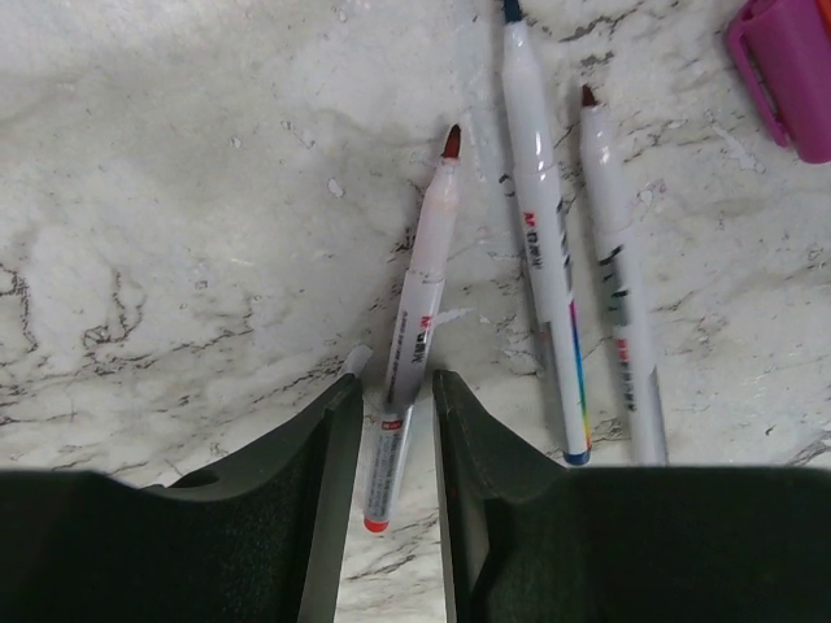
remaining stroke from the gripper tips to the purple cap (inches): 1.0
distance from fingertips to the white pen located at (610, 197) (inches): 3.0
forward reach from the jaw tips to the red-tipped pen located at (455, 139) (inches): 0.8
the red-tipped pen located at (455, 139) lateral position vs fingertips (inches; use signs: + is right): +0.6
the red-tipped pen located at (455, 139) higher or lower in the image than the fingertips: higher
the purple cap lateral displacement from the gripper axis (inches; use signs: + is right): +3.0
